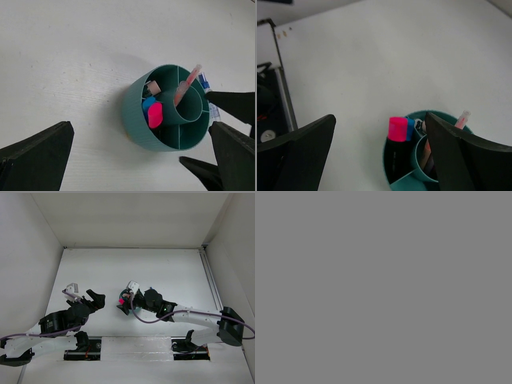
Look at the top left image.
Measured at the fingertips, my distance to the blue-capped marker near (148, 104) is 0.199 m.
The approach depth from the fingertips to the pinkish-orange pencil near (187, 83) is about 0.163 m.
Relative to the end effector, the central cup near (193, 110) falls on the right.
